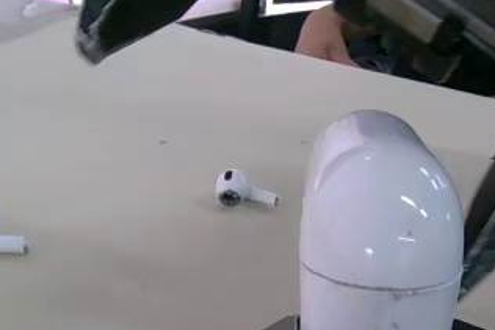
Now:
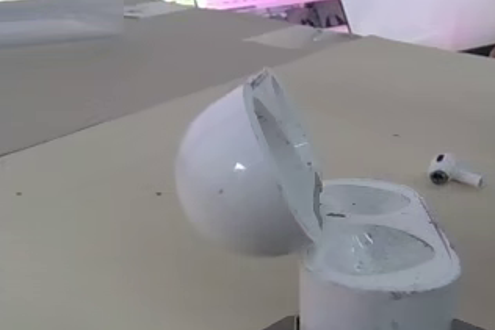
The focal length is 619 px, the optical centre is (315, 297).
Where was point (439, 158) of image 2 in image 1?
[227, 175]
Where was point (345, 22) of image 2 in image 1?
out of view
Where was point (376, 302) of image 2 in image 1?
moved
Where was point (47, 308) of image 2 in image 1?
out of view
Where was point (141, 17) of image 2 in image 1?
out of view
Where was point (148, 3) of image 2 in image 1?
out of view
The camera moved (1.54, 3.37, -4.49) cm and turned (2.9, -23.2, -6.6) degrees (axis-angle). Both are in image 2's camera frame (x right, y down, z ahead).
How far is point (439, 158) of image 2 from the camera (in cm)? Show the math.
Same point in image 1: (227, 175)
Lens distortion: small
Corrected for the turn = (227, 175) rotated by (-2.9, 23.2, 6.6) degrees = (495, 210)
Disparity in x = 495 - 439 = 56 px
Pixels from centre = 495 - 315 = 180 px
Depth = (focal length * move right - pixels from centre * move ahead) / disparity = (619 * 1.54 - 180 * (-4.49)) / 56 = (953.26 - (-808.2)) / 56 = 1761.46 / 56 = 31.5 cm
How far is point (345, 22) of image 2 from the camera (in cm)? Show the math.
Same point in image 1: out of view, so can't triangulate
Estimated depth ~ 113.9 cm
